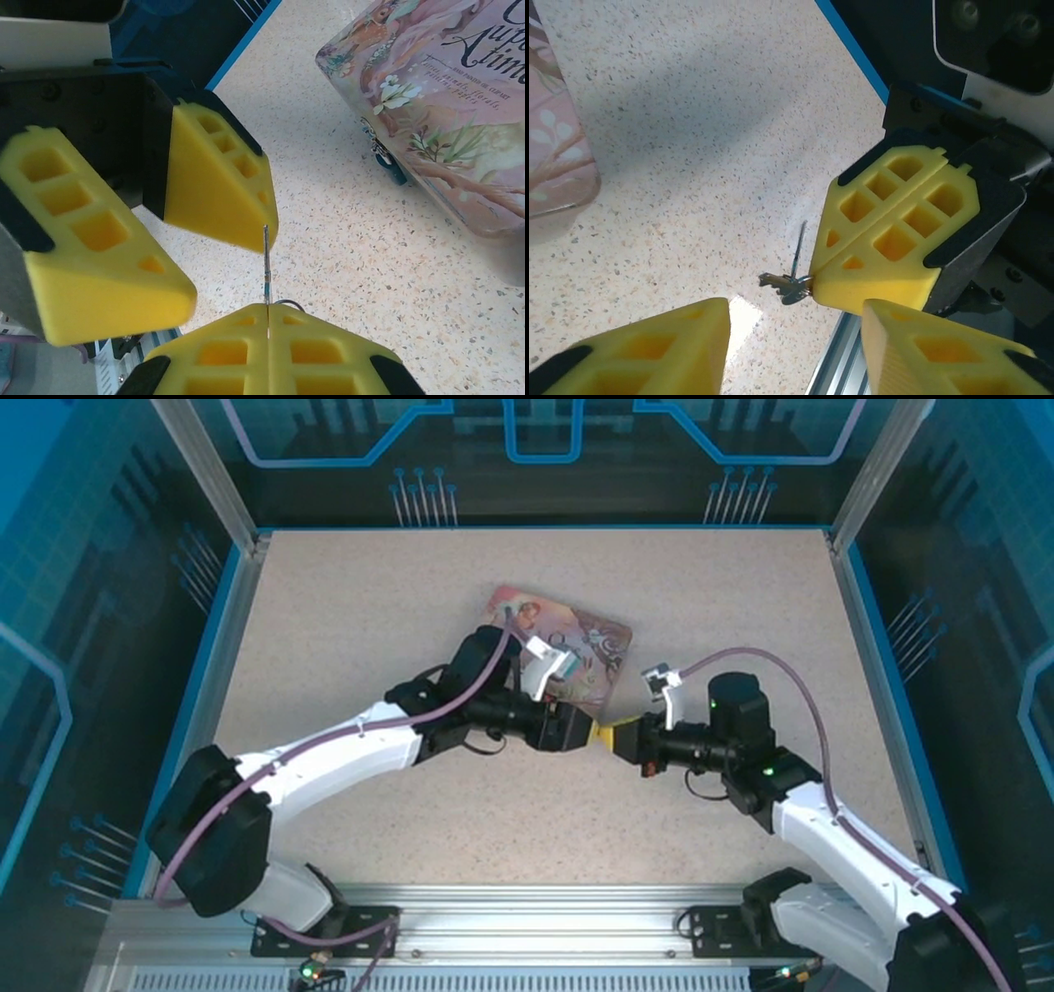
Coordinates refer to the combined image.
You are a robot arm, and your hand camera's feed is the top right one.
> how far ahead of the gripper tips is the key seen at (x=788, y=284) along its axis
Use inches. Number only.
0.6
